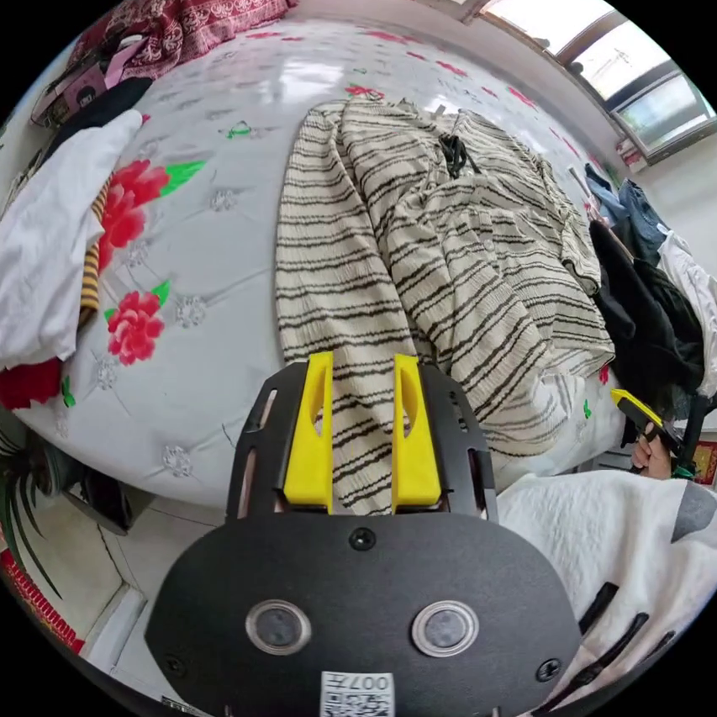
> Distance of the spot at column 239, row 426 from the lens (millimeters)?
199 millimeters
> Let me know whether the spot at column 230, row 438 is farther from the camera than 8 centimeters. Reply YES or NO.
YES
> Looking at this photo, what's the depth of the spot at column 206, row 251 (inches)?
8.3 inches
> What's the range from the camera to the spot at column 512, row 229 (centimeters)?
29.5 centimeters
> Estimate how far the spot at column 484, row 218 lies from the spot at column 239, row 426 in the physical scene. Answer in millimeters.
408 millimeters
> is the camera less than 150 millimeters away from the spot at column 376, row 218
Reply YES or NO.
NO
